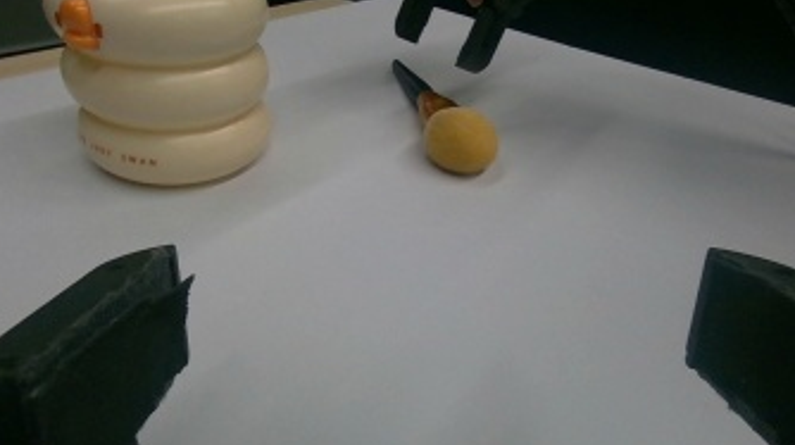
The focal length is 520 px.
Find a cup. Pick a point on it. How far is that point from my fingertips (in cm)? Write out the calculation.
Where the fingertips would meet: at (434, 265), depth ≈ 11.4 cm
Cup: at (158, 15), depth ≈ 22.3 cm
Ahead = object depth − fingertip depth = 22.3 − 11.4 = 10.9 cm
Right of the fingertips ≈ -11.1 cm
Down from the fingertips ≈ -10.1 cm
Straight-line distance = √(ahead² + right² + down²) = √(10.9² + (-11.1)² + (-10.1)²) = 18.5 cm
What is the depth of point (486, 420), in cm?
18.9
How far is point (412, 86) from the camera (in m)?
0.41
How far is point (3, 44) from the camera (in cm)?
148.7
